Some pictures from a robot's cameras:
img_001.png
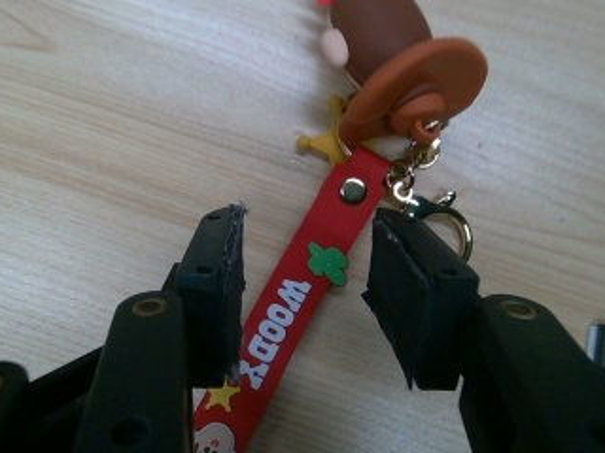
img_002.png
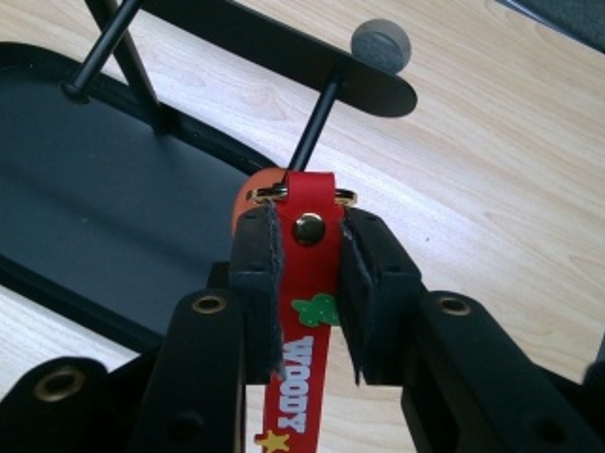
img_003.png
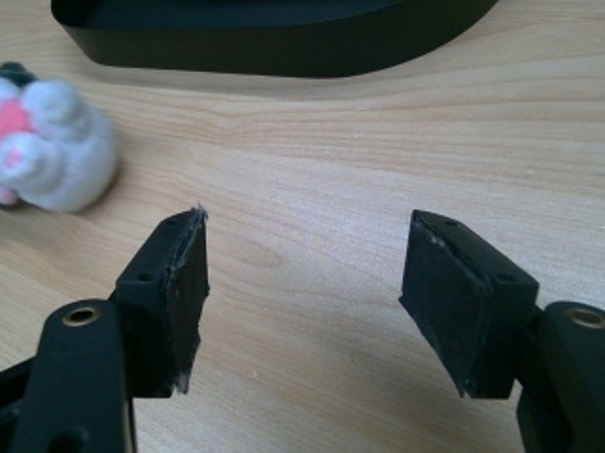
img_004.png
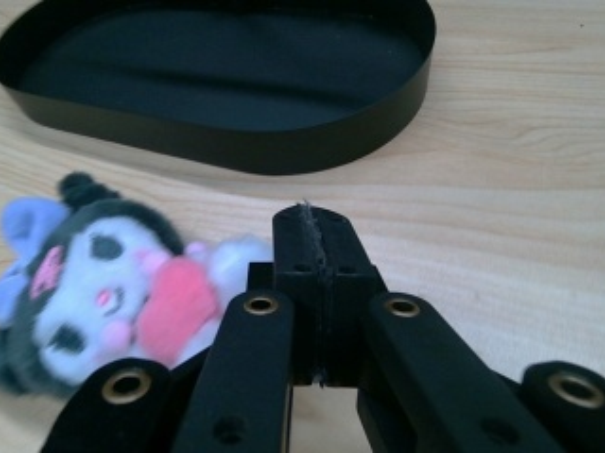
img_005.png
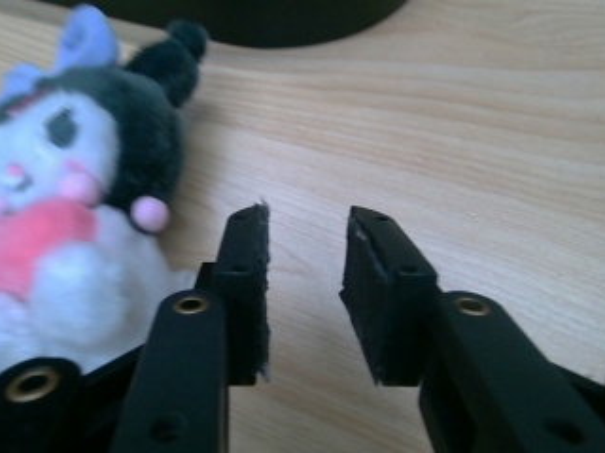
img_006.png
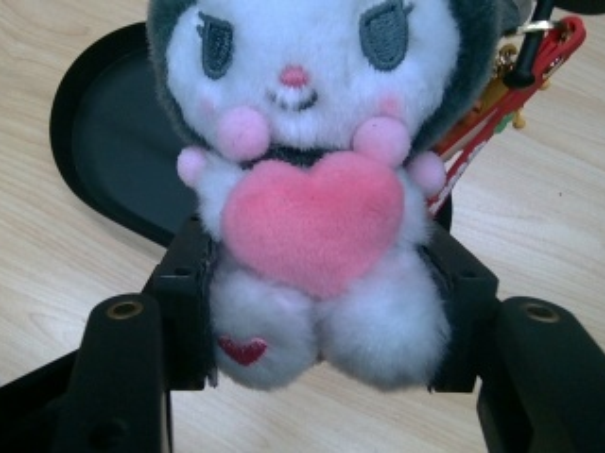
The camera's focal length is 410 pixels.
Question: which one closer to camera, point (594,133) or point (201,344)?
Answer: Point (201,344).

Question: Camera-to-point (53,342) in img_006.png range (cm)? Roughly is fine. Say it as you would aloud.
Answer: Twenty-nine centimetres.

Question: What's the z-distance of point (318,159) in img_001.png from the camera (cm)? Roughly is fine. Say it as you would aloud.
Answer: Thirteen centimetres.

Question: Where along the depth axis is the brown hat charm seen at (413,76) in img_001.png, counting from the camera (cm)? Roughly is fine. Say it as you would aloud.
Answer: Ten centimetres.

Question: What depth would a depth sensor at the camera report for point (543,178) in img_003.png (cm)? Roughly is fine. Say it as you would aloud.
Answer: Fourteen centimetres.

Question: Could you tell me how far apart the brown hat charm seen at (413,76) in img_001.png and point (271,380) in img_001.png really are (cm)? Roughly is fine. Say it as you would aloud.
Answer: Nine centimetres.

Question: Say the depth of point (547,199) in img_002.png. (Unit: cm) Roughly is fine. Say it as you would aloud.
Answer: Thirty-four centimetres.

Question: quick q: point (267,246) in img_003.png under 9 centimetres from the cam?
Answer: No.

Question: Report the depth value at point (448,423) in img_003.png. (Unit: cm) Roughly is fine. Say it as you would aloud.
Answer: Eleven centimetres.

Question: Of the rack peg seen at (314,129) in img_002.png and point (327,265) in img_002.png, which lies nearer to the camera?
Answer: Point (327,265) in img_002.png.

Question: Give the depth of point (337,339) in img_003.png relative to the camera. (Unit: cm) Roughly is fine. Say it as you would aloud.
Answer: Thirteen centimetres.

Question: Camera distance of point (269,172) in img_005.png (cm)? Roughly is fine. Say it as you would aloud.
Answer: Sixteen centimetres.

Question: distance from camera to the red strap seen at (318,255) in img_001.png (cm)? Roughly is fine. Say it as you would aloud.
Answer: Twelve centimetres.

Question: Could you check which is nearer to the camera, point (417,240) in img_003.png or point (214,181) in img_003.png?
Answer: Point (417,240) in img_003.png.

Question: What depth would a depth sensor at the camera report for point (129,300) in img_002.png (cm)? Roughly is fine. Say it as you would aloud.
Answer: Twenty-eight centimetres.

